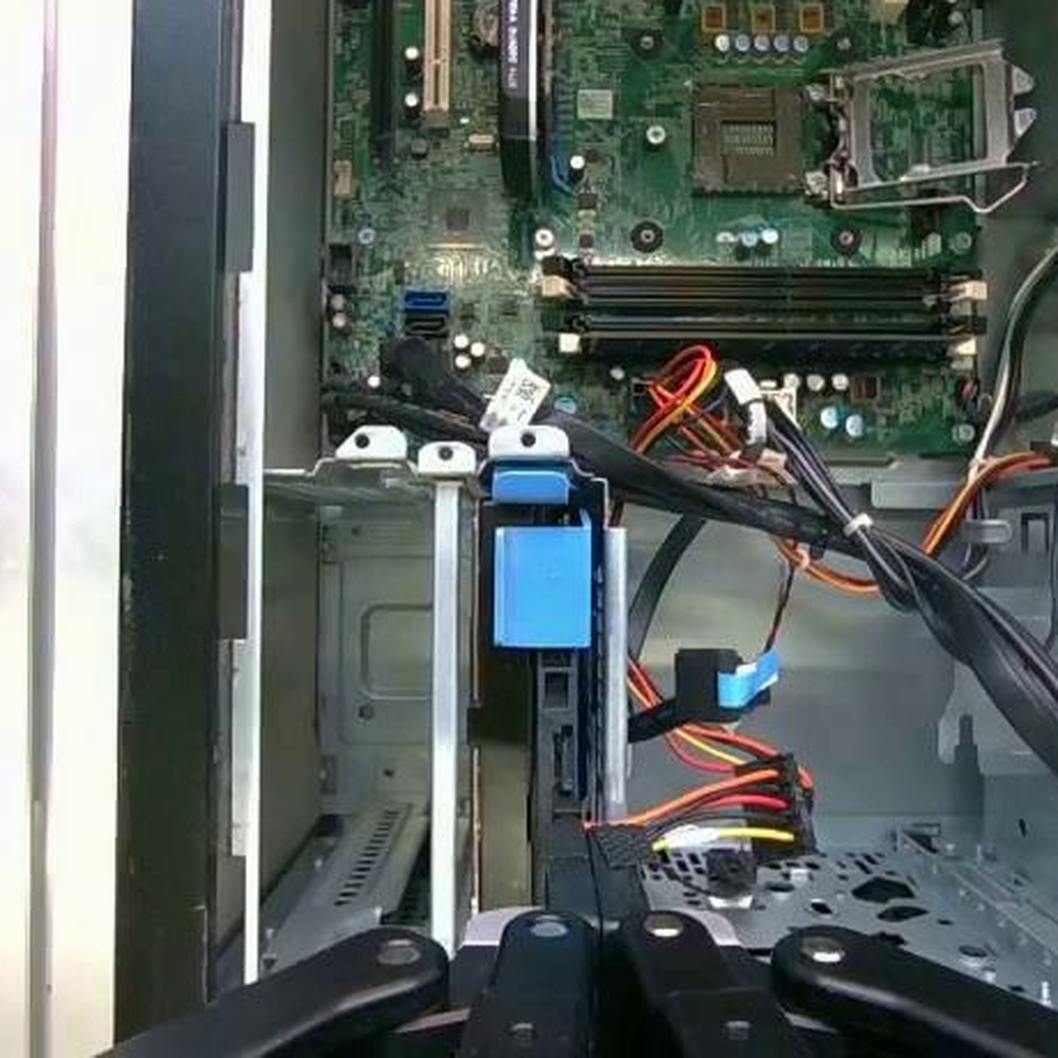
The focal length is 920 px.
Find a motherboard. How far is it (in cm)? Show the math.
Pixel: (585, 143)
Endpoints: (329, 198), (968, 206)
Size in pixels = sqrt((968 - 329)^2 + (206 - 198)^2) = 639 px
Physical size: about 23.9 cm
Distance = focal length * physical size / size in pixels = 920 * 23.9 / 639 = 34.4 cm
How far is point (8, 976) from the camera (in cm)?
35.4
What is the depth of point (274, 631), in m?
0.28
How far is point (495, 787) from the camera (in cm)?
20.2
